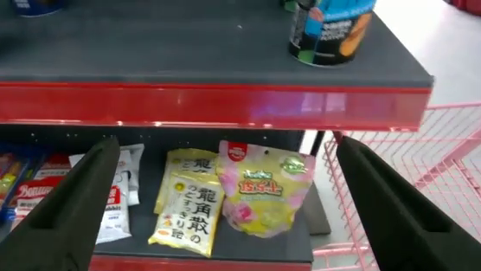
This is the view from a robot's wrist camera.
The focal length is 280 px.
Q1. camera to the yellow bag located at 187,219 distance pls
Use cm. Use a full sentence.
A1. From where the picture was taken, the yellow bag located at 187,219 is about 62.0 cm away.

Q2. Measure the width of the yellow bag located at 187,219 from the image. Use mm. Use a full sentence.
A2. A grasp on the yellow bag located at 187,219 requires a jaw opening of about 120 mm.

